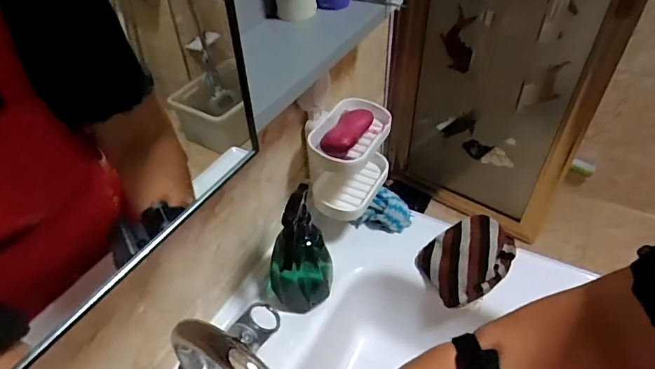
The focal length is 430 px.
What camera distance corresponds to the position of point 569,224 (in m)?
1.392

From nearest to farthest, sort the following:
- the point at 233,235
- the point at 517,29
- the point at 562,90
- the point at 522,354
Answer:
1. the point at 522,354
2. the point at 233,235
3. the point at 562,90
4. the point at 517,29

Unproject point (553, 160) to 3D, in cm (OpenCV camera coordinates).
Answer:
(63.5, -6.8, 122.0)

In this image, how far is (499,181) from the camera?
1.422 m

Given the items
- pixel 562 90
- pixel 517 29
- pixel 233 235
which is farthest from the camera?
pixel 517 29

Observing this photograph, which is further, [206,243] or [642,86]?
[642,86]

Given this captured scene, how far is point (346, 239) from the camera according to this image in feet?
2.203

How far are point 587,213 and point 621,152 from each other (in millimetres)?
221

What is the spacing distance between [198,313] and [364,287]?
0.780 ft

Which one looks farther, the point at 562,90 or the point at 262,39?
the point at 562,90

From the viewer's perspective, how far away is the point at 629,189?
4.320 feet

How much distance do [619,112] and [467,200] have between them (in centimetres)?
49.9

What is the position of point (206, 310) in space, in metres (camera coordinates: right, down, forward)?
(-0.148, 0.154, 0.532)

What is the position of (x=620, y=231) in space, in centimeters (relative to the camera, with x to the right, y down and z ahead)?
(88.3, 14.1, 130.9)

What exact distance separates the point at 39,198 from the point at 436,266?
50.0 cm

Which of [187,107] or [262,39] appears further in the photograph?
[187,107]

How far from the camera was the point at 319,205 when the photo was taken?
0.624m

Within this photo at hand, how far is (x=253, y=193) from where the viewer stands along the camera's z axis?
1.831 feet

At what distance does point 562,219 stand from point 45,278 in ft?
4.648

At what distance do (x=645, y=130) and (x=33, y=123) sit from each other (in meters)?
1.403

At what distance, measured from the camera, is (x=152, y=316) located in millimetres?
455

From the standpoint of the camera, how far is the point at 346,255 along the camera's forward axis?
65.2 cm

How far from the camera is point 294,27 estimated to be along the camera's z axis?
1.421ft
